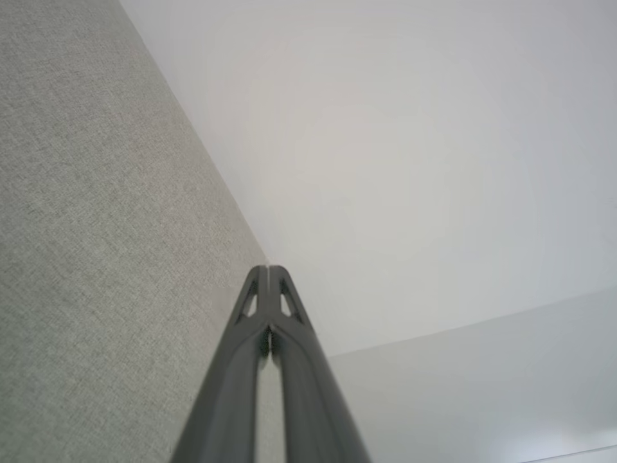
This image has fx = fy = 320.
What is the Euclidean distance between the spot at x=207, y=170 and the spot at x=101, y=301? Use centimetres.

23.8 centimetres

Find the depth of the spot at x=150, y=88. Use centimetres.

32.5 centimetres

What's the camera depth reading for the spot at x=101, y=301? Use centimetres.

18.0 centimetres

